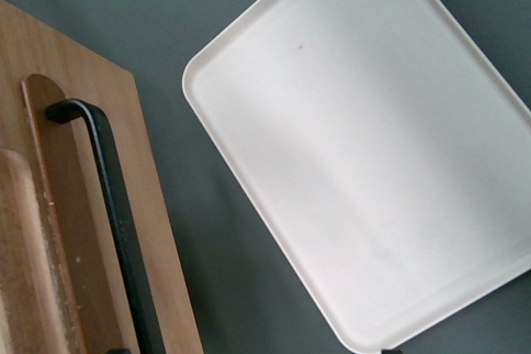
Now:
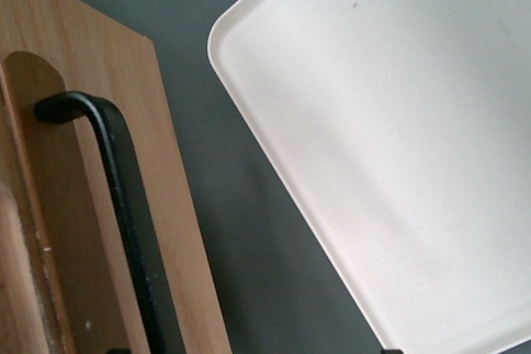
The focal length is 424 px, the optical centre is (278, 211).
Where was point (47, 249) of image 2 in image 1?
[51, 203]
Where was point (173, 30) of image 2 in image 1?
[153, 69]
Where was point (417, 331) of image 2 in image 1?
[362, 315]
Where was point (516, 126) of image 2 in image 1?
[430, 139]
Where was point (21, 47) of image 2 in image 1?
[37, 72]
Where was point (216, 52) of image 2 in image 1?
[189, 86]
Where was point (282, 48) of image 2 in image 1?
[243, 82]
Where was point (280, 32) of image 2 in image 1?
[241, 69]
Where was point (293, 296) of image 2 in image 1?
[256, 291]
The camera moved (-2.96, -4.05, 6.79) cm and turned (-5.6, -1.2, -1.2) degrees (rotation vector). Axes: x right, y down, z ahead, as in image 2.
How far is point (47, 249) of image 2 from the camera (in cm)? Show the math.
In image 1: (51, 203)
Lens distortion: small
Corrected for the turn = (51, 203) rotated by (5.6, 1.2, 1.2) degrees = (61, 157)
Shift in y = 157 − 249 = -92 px
Pixels from centre = 157 − 211 = -54 px
Depth = (focal length × move down − pixels from centre × move ahead) / shift = (424 × (-4.05) − (-54) × 6.79) / (-92) = (-1717.2 − (-366.66)) / (-92) = -1350.54 / (-92) = 14.7 cm
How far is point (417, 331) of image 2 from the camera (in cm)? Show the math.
In image 1: (362, 315)
Lens distortion: small
Corrected for the turn = (362, 315) rotated by (5.6, 1.2, 1.2) degrees = (368, 274)
Shift in y = 274 − 331 = -57 px
Pixels from centre = 274 − 211 = 63 px
Depth = (focal length × move down − pixels from centre × move ahead) / shift = (424 × (-4.05) − 63 × 6.79) / (-57) = (-1717.2 − 427.77) / (-57) = -2144.97 / (-57) = 37.6 cm
